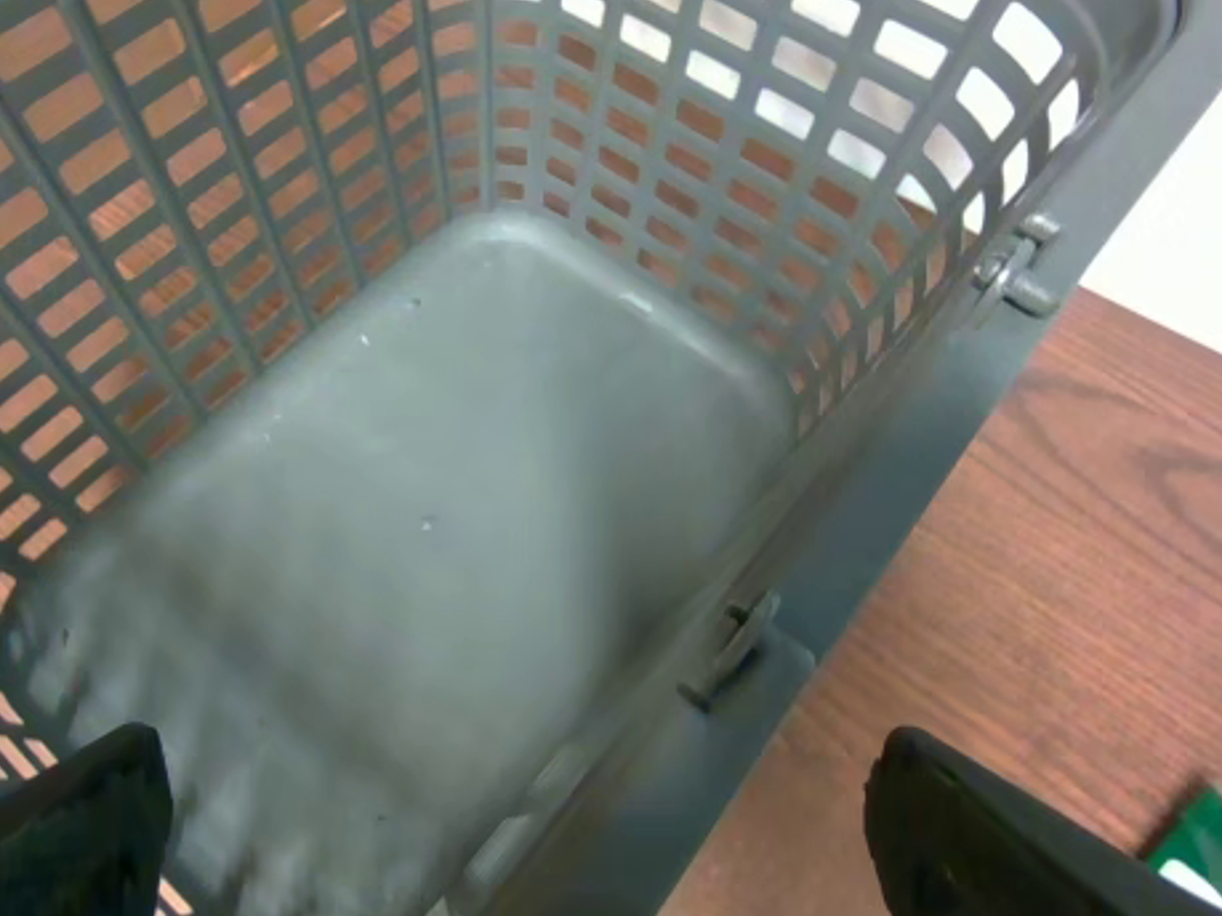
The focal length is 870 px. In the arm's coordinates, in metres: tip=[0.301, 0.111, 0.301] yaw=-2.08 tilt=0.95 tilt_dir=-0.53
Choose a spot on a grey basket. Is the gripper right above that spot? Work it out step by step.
Grey basket: pixel (515, 270)
Going straight down, the gripper lands at: (484, 893)
Gap right in the picture ≈ 0.010 m
Gap up in the picture ≈ 0.320 m
Picture right, in the arm's axes = (cos(yaw), sin(yaw)) = (cos(-2.08), sin(-2.08)) = (-0.487, -0.873)
Picture up, in the arm's axes = (-sin(yaw), cos(yaw)) = (0.873, -0.487)
Move = gap right × picture right + gap up × picture up = 0.010 × (-0.487, -0.873) + 0.320 × (0.873, -0.487) = (0.274, -0.165) m
New position = tip + move = (0.301, 0.111) + (0.274, -0.165) = (0.575, -0.054) m
Length of the move = √(0.274² + (-0.165)²) = 0.320 m
Lined up (within 0.02 m)? 0.320 ≥ 0.02, so no
